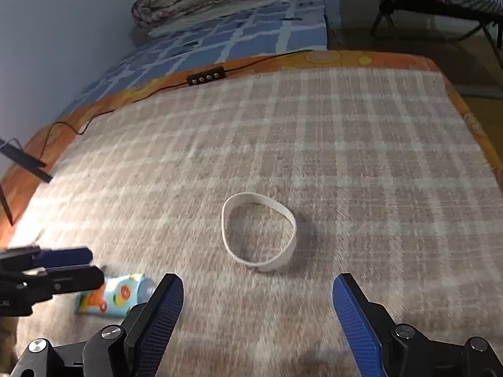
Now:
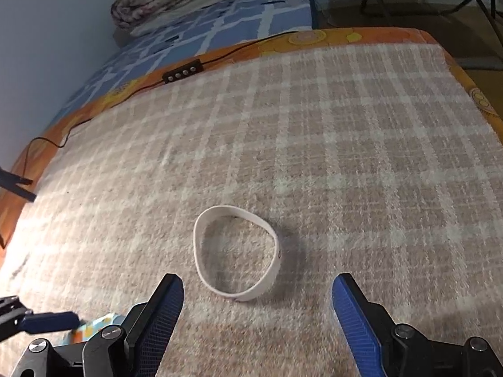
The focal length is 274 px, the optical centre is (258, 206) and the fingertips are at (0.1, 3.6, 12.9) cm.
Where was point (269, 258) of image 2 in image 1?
[286, 238]
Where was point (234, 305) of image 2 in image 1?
[254, 275]
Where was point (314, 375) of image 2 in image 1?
[324, 332]
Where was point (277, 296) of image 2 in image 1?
[293, 269]
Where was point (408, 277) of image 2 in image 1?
[401, 259]
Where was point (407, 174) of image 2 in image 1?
[403, 180]
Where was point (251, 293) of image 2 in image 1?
[271, 265]
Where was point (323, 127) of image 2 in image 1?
[335, 136]
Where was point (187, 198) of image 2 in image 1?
[213, 186]
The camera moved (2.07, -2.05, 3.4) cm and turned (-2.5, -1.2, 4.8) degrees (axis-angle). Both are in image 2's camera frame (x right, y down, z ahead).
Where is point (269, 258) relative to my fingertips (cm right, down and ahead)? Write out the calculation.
Match in image 1: (286, 238)
Lens distortion: small
Corrected for the turn = (286, 238) rotated by (2.5, 1.2, -4.8) degrees = (294, 223)
Parallax in y = 223 - 258 = -35 px
Pixels from centre = 223 - 206 = 17 px
Depth = (focal length * move down - pixels from centre * move ahead) / parallax = (274 * (-2.05) - 17 * 3.4) / (-35) = (-561.7 - 57.8) / (-35) = -619.5 / (-35) = 17.7 cm
Right of the camera = (x - centre x) * depth / focal length = (269 - 258) * 17.7 / 274 = 0.7 cm
Down from the camera = (y - centre y) * depth / focal length = (258 - 206) * 17.7 / 274 = 3.4 cm
Offset = (right, down, depth) - fingertips = (0.7, 3.4, 17.7) - (0.1, 3.6, 12.9) = (0.6, -0.2, 4.8) cm
Between the fingers? no
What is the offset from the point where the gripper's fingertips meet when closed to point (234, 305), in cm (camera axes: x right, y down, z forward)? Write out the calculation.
Match in image 1: (254, 275)
Lens distortion: too large to triangulate
Estimated depth: about 16.2 cm
Right of the camera: about -1.5 cm
Down from the camera: about 6.2 cm
Offset = (right, down, depth) - fingertips = (-1.5, 6.2, 16.2) - (0.1, 3.6, 12.9) = (-1.6, 2.6, 3.3) cm
Between the fingers? no
